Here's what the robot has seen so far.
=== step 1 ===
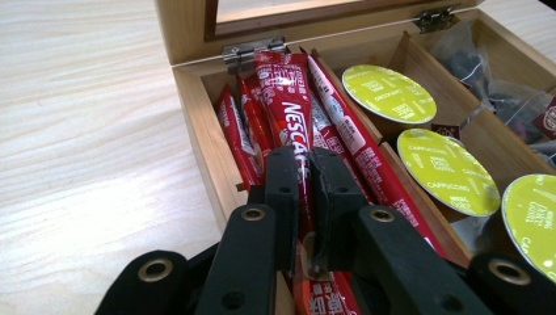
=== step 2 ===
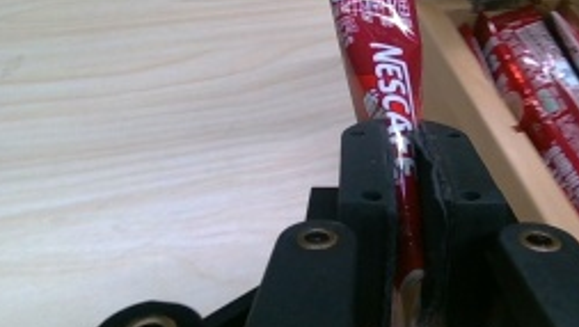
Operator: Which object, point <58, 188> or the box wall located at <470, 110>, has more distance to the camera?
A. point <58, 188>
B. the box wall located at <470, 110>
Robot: A
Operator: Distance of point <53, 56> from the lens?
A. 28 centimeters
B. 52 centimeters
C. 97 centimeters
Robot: A
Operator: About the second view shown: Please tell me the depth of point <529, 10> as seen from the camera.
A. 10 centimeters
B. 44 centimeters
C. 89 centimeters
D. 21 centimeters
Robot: D
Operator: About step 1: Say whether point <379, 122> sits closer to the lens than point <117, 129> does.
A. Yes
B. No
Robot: A
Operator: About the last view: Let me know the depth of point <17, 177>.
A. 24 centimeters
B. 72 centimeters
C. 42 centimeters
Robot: A
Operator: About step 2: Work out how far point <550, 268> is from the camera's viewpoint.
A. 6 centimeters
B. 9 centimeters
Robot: A
